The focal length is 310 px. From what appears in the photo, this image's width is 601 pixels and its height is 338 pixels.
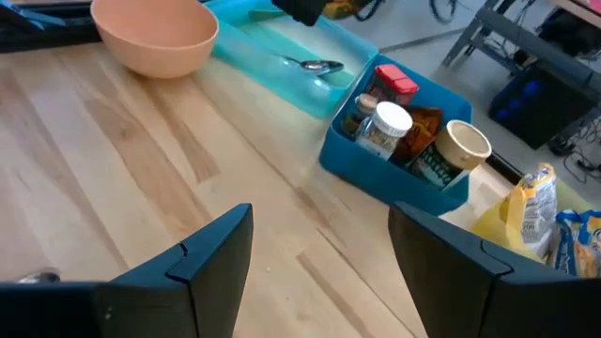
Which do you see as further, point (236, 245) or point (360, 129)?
point (360, 129)

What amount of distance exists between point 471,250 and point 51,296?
0.249ft

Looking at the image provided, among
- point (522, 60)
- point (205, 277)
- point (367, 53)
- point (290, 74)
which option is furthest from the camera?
point (522, 60)

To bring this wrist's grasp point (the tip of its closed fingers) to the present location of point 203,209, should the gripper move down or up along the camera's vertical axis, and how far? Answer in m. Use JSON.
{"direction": "down", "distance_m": 0.026}

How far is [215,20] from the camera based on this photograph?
417mm

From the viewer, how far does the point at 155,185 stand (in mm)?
323

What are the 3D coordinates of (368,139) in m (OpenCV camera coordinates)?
(0.079, -0.032, 0.354)

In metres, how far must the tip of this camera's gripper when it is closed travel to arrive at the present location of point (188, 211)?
0.244

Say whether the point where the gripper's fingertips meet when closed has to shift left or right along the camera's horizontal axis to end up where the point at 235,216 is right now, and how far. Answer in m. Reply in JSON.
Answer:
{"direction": "left", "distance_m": 0.030}

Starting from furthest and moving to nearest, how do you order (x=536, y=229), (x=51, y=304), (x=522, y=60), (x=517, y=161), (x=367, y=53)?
(x=522, y=60) > (x=517, y=161) > (x=367, y=53) > (x=536, y=229) > (x=51, y=304)

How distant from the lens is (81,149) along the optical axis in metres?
0.323

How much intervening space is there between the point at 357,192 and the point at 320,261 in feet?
0.382

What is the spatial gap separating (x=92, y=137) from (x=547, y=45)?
2.979m

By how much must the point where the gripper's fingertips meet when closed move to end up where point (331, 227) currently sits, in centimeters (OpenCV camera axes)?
(2.6, 5.2, 24.8)

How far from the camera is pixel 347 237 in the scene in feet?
1.163

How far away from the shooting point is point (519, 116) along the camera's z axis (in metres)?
2.363

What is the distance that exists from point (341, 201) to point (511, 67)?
306.2 cm

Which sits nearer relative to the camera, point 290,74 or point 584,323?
point 584,323

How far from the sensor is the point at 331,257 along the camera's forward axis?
0.332 m

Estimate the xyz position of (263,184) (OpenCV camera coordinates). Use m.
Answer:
(-0.044, 0.020, 0.366)

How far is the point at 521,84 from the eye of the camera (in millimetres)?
2274

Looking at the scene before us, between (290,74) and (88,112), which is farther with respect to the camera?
(290,74)

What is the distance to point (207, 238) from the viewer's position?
0.077m

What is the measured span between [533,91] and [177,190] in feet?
8.869

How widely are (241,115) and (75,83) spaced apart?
8.17 inches

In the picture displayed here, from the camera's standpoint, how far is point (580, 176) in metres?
2.392

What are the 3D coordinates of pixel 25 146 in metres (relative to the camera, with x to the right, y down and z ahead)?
(-0.278, -0.020, 0.306)
